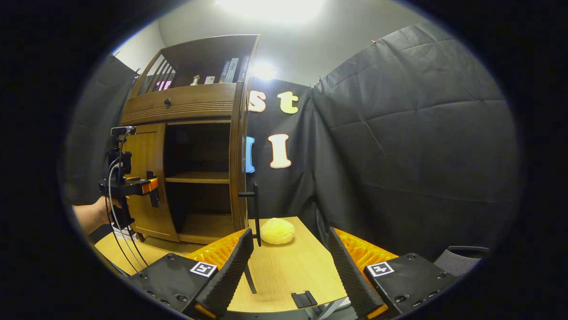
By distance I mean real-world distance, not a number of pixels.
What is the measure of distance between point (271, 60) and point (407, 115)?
1.529 m

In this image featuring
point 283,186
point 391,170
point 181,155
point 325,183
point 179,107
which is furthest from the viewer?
point 283,186

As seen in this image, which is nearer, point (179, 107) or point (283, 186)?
point (179, 107)

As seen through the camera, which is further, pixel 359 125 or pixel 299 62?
pixel 299 62

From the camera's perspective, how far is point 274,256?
1.770 ft

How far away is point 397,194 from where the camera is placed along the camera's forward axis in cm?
51.2

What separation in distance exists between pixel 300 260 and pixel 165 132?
76.9 centimetres

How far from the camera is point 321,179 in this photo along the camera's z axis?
1078 mm

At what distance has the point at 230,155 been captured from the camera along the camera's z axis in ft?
0.681

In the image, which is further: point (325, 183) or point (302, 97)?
point (302, 97)

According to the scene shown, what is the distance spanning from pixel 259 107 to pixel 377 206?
1220 millimetres

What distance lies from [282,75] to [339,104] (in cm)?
84.2

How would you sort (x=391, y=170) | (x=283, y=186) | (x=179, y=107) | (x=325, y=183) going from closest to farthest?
(x=179, y=107) < (x=391, y=170) < (x=325, y=183) < (x=283, y=186)

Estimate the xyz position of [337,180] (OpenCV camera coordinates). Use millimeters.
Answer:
(361, 155, 987)

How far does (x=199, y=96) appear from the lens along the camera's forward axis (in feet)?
1.452

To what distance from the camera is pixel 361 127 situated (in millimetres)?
747

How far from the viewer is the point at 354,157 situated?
80.3cm

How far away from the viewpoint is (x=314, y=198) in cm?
118.5

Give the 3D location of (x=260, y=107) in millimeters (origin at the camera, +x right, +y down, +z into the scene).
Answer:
(-209, -526, 1271)

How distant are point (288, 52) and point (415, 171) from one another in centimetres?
182.6

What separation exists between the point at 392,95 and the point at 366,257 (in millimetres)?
752

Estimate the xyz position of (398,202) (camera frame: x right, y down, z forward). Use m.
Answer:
(0.489, 0.201, 0.502)

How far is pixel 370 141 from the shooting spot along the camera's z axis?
686 millimetres
